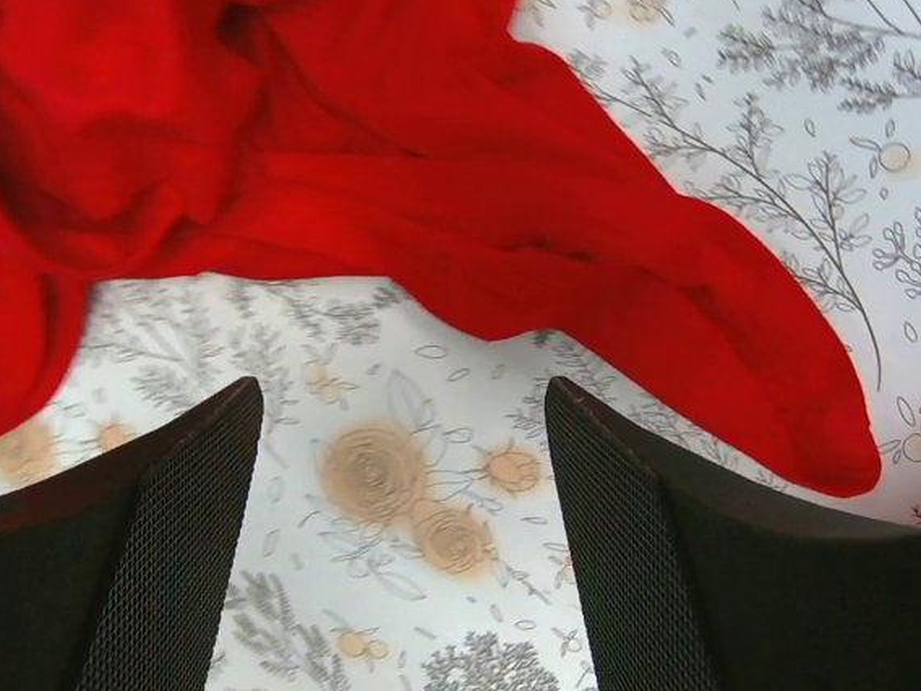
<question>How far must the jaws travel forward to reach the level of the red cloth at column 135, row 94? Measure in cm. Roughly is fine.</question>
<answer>~9 cm</answer>
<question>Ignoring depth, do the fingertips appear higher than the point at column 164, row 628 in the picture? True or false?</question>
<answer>true</answer>
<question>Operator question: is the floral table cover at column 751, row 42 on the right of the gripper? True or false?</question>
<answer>true</answer>
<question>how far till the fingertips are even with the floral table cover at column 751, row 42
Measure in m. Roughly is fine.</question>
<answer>~0.12 m</answer>
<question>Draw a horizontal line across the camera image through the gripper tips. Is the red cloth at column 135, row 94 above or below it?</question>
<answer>above</answer>
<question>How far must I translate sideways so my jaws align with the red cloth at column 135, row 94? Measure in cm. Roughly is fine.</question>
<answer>left 8 cm</answer>
